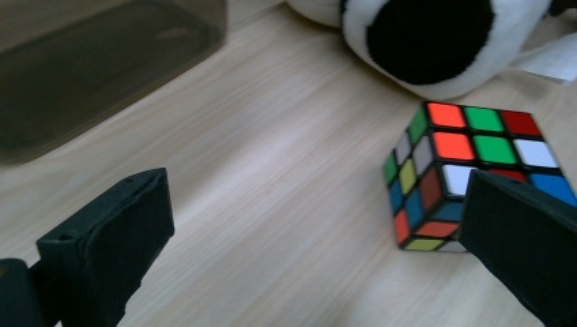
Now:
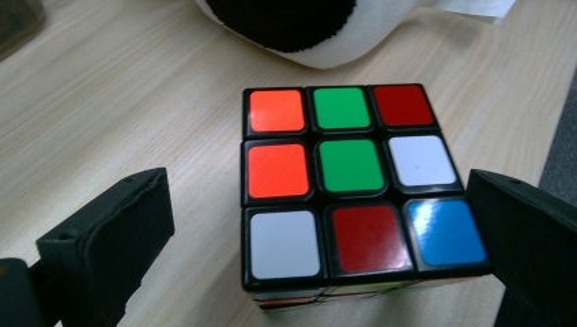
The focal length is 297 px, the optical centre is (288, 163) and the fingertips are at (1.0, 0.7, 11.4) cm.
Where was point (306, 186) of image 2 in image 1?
[472, 155]
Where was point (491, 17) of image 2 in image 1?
[562, 79]
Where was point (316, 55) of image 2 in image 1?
[434, 89]
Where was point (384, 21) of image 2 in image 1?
[488, 73]
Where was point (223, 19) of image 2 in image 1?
[374, 57]
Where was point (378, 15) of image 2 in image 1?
[487, 68]
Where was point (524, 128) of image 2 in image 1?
out of view
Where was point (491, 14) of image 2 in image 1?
[563, 77]
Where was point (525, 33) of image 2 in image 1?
out of view
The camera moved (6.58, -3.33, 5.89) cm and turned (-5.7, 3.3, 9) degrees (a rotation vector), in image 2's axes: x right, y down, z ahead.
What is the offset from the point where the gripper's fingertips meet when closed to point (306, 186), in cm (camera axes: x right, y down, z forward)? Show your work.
Match in image 1: (472, 155)
Lens distortion: small
Corrected for the turn = (472, 155) rotated by (5.7, -3.3, -9) degrees = (446, 99)
Shift in x = 446 - 306 = 140 px
Pixels from centre = 446 - 288 = 158 px
Depth = (focal length × move right - pixels from centre × move ahead) / shift = (297 × 6.58 - 158 × 5.89) / 140 = (1954.26 - 930.62) / 140 = 1023.64 / 140 = 7.3 cm
Right of the camera = (x - centre x) × depth / focal length = (306 - 288) × 7.3 / 297 = 0.4 cm
Down from the camera = (y - centre y) × depth / focal length = (186 - 163) × 7.3 / 297 = 0.6 cm
From the fingertips = (right, down, depth) - fingertips = (0.4, 0.6, 7.3) - (1.0, 0.7, 11.4) = (-0.6, -0.1, -4.1) cm
If I closed now, would that point be between the fingertips? maybe
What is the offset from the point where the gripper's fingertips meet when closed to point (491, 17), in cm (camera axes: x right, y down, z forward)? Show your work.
Match in image 1: (562, 79)
Lens distortion: small
Corrected for the turn = (562, 79) rotated by (5.7, -3.3, -9) degrees = (524, 10)
Shift in x = 524 - 491 = 33 px
Pixels from centre = 524 - 288 = 236 px
Depth = (focal length × move right - pixels from centre × move ahead) / shift = (297 × 6.58 - 236 × 5.89) / 33 = (1954.26 - 1390.04) / 33 = 564.22 / 33 = 17.1 cm
Right of the camera ≈ 11.9 cm
Down from the camera ≈ -8.6 cm
From the fingertips = (right, down, depth) - fingertips = (11.9, -8.6, 17.1) - (1.0, 0.7, 11.4) = (10.9, -9.3, 5.7) cm
If I closed now, would that point be between the fingertips? no
